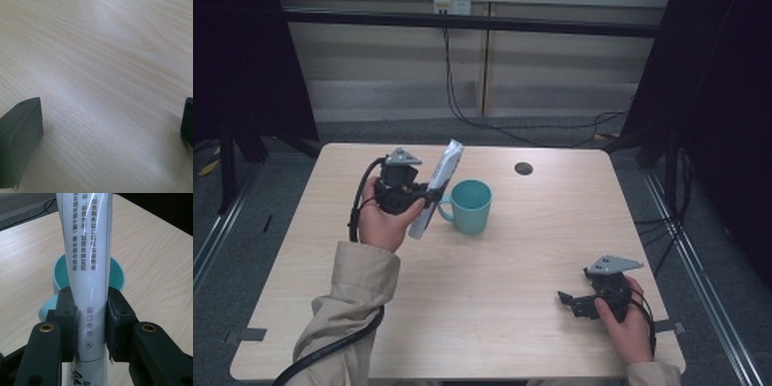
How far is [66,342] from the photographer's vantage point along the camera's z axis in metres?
0.076

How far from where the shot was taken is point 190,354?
0.289 meters

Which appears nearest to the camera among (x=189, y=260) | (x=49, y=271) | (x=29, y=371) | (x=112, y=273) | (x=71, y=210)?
(x=29, y=371)

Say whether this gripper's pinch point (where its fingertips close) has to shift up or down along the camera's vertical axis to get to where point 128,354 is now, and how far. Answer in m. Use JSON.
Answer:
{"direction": "down", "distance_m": 0.023}

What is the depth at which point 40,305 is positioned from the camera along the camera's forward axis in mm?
278

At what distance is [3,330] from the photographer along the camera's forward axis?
240 millimetres

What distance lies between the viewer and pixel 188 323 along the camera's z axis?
0.325 meters

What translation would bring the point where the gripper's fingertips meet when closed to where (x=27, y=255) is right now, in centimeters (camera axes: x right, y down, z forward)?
(-13.4, -7.6, 22.6)

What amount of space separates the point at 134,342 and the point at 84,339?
0.026m

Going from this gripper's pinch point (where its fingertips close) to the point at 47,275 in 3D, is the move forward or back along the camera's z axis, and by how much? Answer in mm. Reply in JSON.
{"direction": "forward", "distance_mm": 207}

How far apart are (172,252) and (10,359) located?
45.1cm

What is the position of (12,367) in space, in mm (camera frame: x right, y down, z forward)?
(-32, 30, 62)

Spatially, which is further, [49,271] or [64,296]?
[49,271]

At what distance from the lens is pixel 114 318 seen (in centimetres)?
8.0

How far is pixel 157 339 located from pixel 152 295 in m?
0.289

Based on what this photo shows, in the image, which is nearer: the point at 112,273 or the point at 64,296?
the point at 64,296

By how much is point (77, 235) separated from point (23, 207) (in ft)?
5.926

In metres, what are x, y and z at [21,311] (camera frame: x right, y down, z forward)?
(-0.120, 0.035, 0.264)

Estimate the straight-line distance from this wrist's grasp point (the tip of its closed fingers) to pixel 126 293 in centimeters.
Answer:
23.0

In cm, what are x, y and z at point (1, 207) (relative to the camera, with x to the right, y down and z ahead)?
(-87.2, -76.1, 148.1)

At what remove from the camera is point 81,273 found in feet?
0.264

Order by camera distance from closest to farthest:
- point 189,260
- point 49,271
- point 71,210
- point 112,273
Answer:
point 71,210 → point 112,273 → point 49,271 → point 189,260

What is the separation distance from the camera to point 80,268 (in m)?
0.080

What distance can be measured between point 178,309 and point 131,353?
289 millimetres

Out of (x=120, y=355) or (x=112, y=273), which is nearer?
(x=120, y=355)

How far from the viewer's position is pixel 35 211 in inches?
62.49
